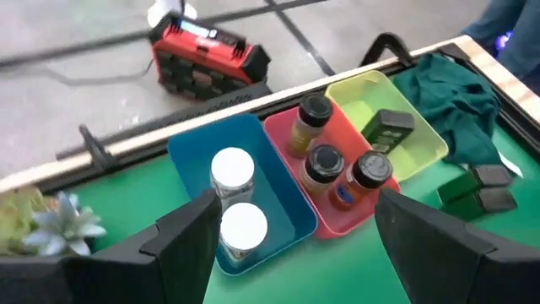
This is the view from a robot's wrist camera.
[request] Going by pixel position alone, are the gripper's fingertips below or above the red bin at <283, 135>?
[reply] below
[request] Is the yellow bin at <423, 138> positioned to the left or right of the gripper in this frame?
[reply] right
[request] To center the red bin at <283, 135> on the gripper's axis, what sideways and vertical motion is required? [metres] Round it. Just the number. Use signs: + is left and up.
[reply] [-0.01, -0.06]
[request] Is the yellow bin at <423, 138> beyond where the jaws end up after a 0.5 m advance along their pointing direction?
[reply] no
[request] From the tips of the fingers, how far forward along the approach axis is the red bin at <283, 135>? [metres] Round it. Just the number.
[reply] 0.32
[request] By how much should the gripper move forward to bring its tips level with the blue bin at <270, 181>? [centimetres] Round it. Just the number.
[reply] 28
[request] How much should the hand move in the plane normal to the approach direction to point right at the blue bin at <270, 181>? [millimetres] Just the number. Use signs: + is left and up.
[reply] [15, -127]
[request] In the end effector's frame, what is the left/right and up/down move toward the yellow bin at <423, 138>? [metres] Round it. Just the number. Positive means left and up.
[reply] [-0.24, -0.08]
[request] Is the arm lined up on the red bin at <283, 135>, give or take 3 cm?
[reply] no
